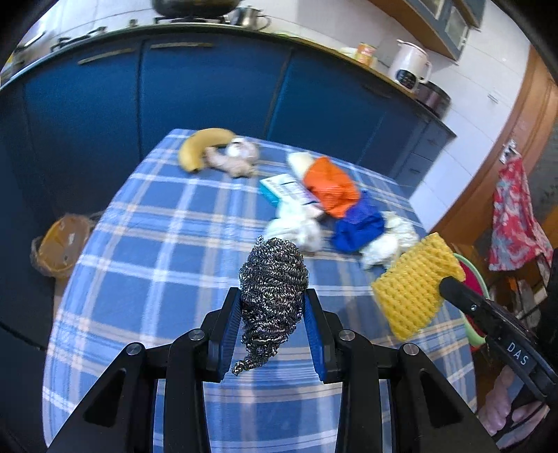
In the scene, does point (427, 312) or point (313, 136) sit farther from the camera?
point (313, 136)

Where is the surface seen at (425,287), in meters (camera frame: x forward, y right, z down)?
(0.138, 0.122, 0.039)

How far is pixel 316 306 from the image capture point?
100 mm

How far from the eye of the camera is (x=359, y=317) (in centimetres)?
21.3

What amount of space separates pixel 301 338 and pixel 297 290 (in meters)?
0.096

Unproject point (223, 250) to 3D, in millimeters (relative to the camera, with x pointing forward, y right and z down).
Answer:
(226, -54, 13)

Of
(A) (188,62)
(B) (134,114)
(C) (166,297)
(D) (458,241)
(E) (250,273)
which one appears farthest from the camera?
(D) (458,241)

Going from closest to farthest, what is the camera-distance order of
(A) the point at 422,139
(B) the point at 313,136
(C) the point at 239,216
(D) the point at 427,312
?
(D) the point at 427,312 → (C) the point at 239,216 → (B) the point at 313,136 → (A) the point at 422,139

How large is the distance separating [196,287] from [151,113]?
50.4cm

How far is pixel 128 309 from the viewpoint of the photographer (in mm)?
154

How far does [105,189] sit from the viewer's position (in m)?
0.512

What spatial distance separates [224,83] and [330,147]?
46.6 cm

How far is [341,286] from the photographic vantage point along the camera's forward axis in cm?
23.4

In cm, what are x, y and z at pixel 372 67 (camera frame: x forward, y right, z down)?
(72.0, 48.2, -83.8)

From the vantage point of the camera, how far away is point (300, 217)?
0.769ft

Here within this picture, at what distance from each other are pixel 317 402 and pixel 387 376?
0.123 m

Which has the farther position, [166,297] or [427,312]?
[166,297]

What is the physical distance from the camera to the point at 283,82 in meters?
0.494

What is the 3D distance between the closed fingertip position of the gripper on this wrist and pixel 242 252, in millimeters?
108

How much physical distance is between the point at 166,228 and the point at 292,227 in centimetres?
14.0

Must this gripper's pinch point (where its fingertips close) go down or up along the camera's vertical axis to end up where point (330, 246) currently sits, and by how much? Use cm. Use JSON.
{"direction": "up", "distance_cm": 2.5}

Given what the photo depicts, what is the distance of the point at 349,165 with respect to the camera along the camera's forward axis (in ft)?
1.503

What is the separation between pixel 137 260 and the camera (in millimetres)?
187

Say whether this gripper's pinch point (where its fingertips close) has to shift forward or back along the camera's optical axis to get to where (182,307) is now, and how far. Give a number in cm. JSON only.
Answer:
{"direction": "forward", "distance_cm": 4.3}

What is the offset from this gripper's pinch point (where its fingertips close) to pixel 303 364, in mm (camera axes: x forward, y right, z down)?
(36, 26, 78)

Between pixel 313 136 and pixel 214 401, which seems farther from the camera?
pixel 313 136

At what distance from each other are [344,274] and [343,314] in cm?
5.2
